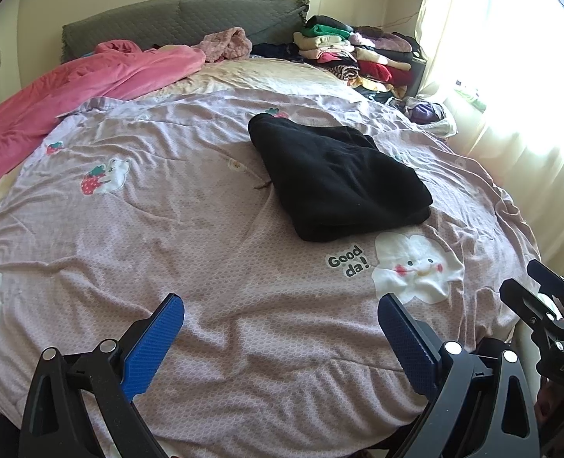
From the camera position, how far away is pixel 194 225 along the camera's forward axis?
0.254 metres

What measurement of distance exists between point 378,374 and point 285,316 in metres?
0.105

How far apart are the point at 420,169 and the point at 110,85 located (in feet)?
3.193

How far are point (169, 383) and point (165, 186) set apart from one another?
0.800ft

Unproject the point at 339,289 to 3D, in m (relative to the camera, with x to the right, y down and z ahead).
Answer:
(0.054, 0.056, 0.213)

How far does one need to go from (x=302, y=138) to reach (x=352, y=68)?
5.054 ft

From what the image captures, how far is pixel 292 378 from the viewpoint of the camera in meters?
0.164

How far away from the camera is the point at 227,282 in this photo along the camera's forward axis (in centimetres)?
20.6

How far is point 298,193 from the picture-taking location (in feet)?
0.807

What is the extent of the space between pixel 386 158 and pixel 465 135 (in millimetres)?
1645

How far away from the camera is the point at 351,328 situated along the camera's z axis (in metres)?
0.195

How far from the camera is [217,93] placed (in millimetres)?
577

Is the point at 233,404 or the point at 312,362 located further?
the point at 312,362

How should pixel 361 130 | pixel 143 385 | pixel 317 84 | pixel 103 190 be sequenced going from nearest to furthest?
pixel 143 385 → pixel 103 190 → pixel 361 130 → pixel 317 84

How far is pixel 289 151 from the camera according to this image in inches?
10.89

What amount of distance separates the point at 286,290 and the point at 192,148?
0.289 m

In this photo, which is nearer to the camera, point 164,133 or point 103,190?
point 103,190

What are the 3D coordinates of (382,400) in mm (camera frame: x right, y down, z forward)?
(91, 154, 162)

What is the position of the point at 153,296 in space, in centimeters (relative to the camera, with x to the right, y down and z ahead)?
(-11.4, 5.9, 18.6)

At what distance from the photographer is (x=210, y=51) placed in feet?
3.868

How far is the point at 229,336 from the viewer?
0.174 meters

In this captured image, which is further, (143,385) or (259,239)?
(259,239)

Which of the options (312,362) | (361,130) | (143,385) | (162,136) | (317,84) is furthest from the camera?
(317,84)
